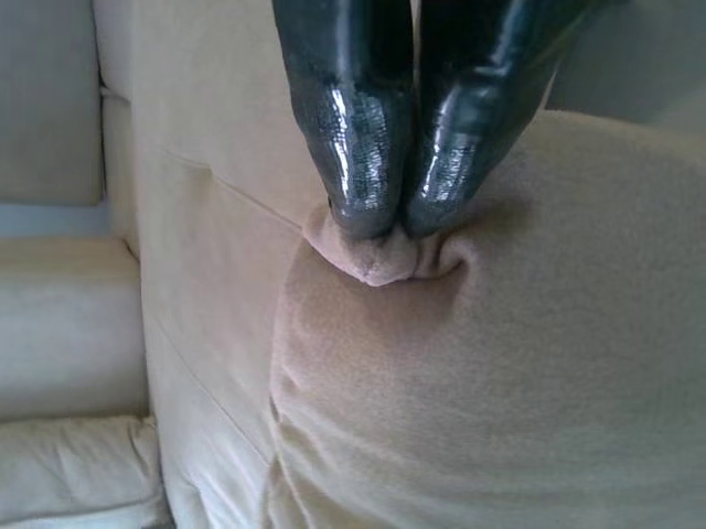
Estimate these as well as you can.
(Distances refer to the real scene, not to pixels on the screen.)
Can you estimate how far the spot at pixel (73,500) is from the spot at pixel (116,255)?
approx 48.3cm
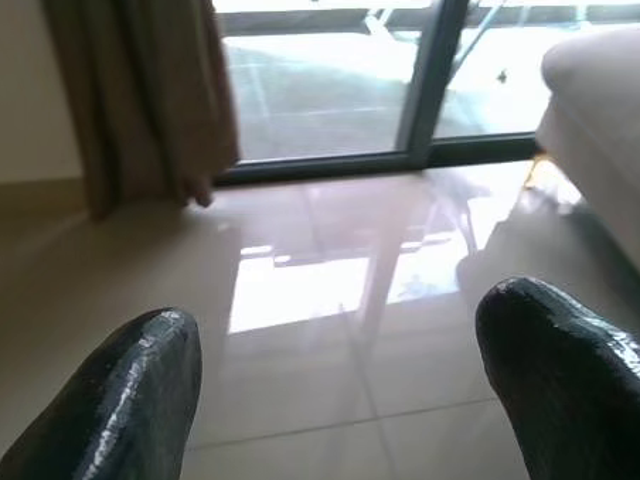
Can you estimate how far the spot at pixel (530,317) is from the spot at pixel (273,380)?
approx 85.9cm
